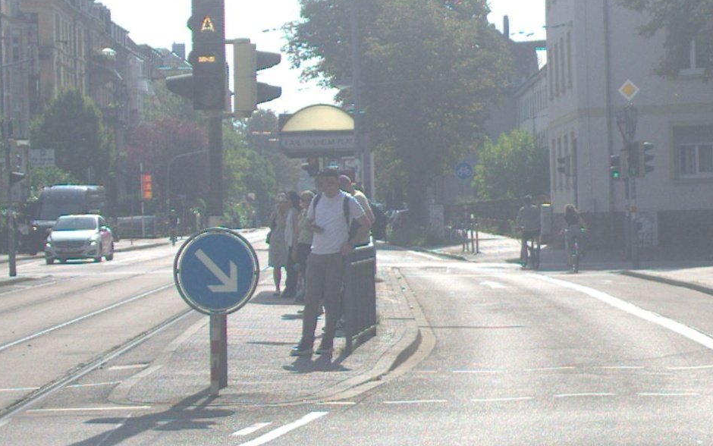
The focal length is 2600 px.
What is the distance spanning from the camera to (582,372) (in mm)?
23150

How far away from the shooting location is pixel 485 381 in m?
22.0

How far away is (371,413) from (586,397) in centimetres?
203

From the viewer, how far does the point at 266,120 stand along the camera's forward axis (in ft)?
67.8

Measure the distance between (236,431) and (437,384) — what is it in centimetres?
448

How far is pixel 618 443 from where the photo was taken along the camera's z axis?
52.6ft

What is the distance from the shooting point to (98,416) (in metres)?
18.8

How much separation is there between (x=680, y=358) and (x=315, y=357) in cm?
387

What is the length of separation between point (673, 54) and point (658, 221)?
1382 centimetres

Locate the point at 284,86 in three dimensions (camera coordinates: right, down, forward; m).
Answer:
(-0.58, -1.09, 20.84)

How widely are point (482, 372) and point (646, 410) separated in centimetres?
491

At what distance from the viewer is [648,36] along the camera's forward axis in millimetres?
75515

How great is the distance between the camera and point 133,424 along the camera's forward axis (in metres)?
18.0

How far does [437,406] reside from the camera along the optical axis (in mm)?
19530

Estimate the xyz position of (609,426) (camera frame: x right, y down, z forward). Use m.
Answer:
(1.69, 1.35, 17.25)

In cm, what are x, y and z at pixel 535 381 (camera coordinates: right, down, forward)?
(153, 135, 2219)

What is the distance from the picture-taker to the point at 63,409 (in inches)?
764

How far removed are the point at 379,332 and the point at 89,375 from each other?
3.13 m
